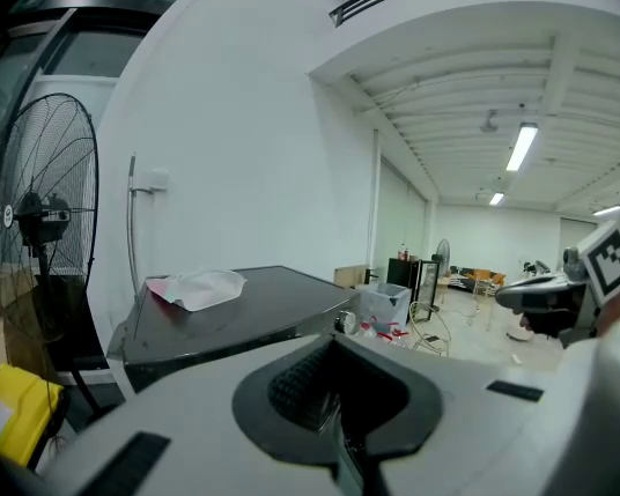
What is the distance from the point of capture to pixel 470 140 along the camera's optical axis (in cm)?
171.9

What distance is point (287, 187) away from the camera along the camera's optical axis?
3.972ft

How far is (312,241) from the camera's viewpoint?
1.438m

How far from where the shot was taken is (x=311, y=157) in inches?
51.98

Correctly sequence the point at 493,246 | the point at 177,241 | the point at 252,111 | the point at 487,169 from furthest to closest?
the point at 493,246 → the point at 487,169 → the point at 252,111 → the point at 177,241

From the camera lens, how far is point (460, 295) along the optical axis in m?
3.695

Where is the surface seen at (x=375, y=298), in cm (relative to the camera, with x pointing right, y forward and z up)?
(62.1, 156.4, -49.5)

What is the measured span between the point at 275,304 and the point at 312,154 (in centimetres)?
126.5

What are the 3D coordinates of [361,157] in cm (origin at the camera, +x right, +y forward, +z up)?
(56.5, 178.9, 103.1)

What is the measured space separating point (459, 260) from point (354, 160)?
5406mm

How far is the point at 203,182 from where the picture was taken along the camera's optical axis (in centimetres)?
85.1

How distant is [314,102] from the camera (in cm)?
123.9

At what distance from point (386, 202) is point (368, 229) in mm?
982

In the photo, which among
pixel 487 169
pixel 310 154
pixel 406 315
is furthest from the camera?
pixel 487 169

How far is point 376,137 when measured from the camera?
1937 millimetres

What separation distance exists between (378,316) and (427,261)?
159.0cm

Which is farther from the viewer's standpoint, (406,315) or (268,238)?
(406,315)

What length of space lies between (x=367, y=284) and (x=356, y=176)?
1.223 meters

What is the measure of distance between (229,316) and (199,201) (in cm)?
75.3

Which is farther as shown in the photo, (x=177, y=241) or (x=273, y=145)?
(x=273, y=145)

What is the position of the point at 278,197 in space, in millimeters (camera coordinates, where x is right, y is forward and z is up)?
(-221, 1172, 348)

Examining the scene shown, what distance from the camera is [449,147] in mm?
2119

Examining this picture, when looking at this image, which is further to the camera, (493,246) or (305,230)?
(493,246)
